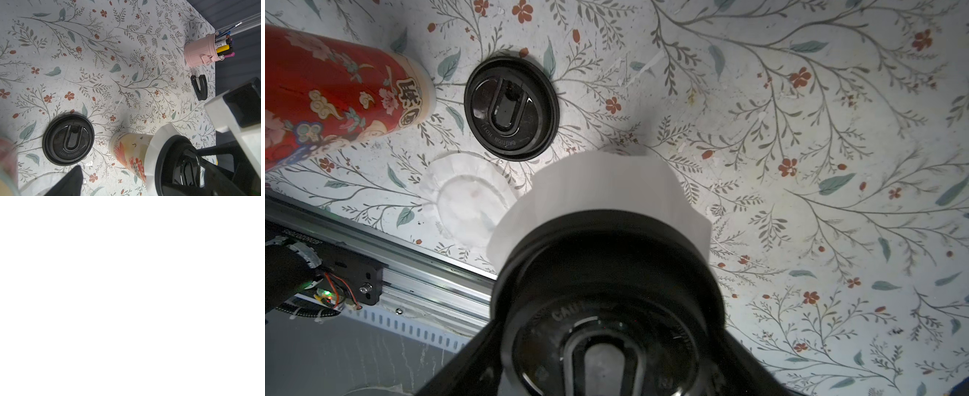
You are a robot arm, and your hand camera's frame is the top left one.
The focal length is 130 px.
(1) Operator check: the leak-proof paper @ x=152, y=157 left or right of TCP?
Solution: right
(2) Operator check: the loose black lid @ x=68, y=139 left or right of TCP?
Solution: left
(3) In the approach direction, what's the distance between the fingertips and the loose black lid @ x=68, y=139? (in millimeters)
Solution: 124 mm
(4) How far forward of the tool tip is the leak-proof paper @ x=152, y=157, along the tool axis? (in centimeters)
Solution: 5.8 cm
